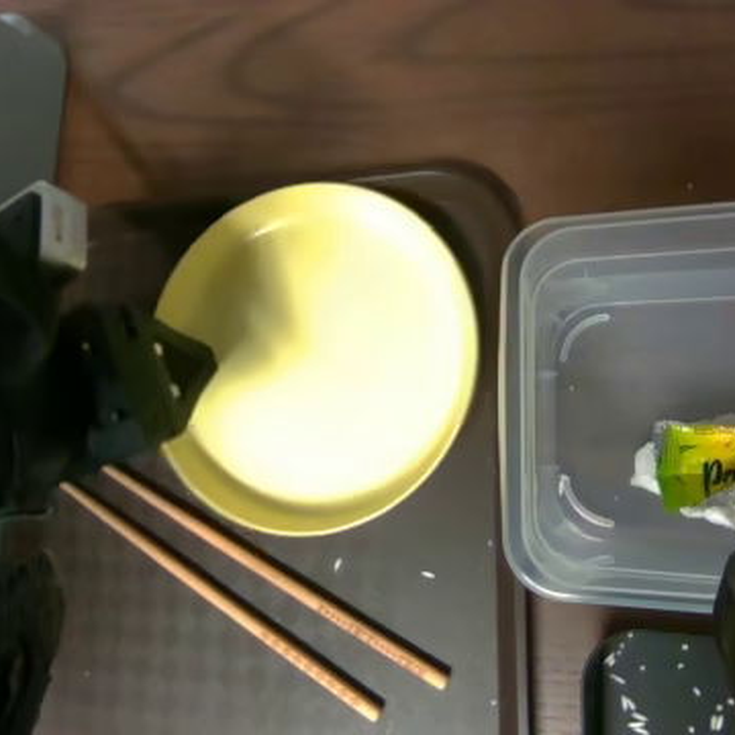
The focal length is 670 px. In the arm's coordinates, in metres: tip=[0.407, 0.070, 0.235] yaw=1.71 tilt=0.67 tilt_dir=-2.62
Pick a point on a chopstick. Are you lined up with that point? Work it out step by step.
Chopstick: at (337, 684)
Where the gripper would land if lowered straight down: (520, 526)
Error right in the picture: about -0.095 m
Error up in the picture: about -0.081 m
Picture right, in the arm's axes = (cos(yaw), sin(yaw)) = (cos(1.71), sin(1.71)) = (-0.139, 0.990)
Picture up, in the arm's axes = (-sin(yaw), cos(yaw)) = (-0.990, -0.139)
Move = error right * picture right + error up * picture up = -0.095 * (-0.139, 0.990) + (-0.081) * (-0.990, -0.139) = (0.093, -0.083) m
Target = tip + move = (0.407, 0.070) + (0.093, -0.083) = (0.500, -0.013) m
Distance to move = sqrt(0.093^2 + (-0.083)^2) = 0.125 m
Lined up (within 0.02 m)? 0.125 >= 0.02, so no
